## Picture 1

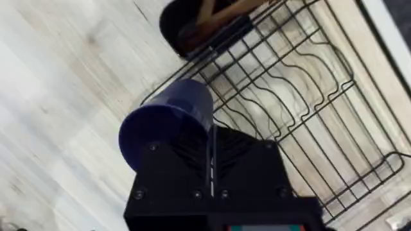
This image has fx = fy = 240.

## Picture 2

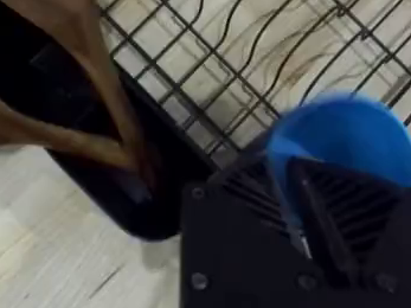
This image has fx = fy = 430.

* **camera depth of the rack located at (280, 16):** 37.5 cm.
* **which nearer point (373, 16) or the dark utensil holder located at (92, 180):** The dark utensil holder located at (92, 180).
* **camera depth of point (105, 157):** 23.4 cm.
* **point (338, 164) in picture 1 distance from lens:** 42.8 cm.
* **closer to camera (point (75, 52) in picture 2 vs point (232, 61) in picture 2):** Point (75, 52) in picture 2.
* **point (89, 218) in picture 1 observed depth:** 40.4 cm.
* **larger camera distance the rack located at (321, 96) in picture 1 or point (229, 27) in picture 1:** The rack located at (321, 96) in picture 1.
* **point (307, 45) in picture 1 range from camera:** 38.1 cm.
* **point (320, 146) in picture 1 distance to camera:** 41.8 cm.
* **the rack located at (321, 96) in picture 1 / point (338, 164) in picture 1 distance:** 13.3 cm.
